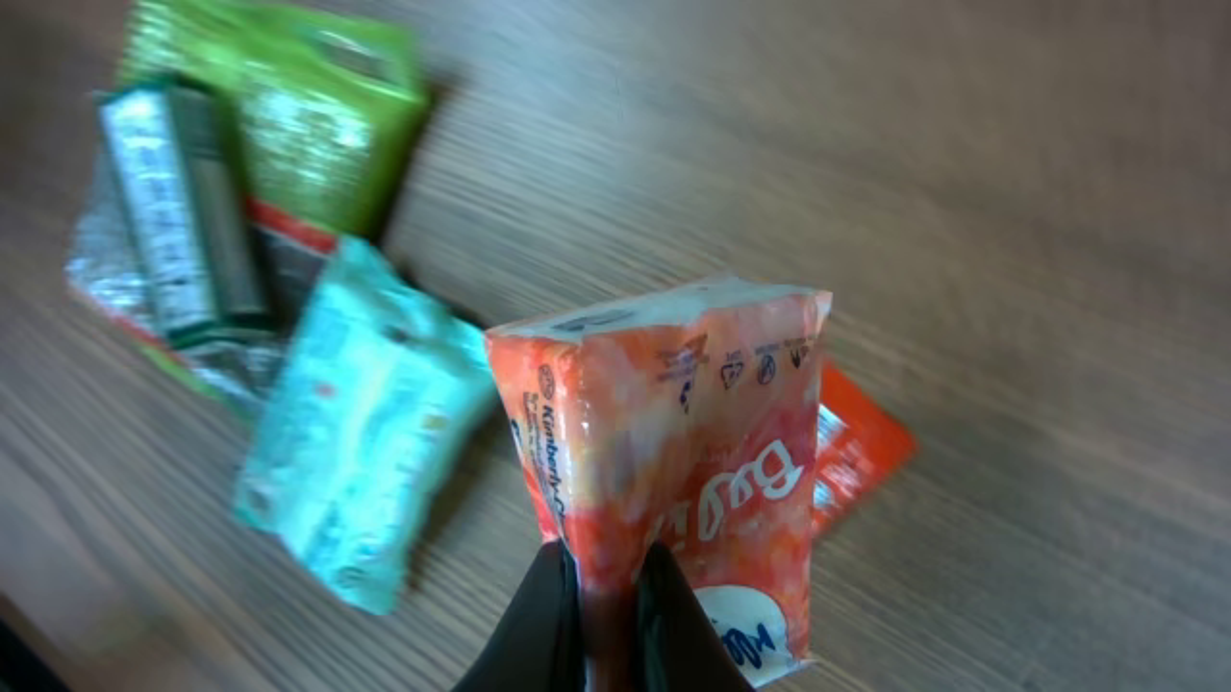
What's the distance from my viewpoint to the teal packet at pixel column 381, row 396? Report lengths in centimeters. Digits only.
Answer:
20.9
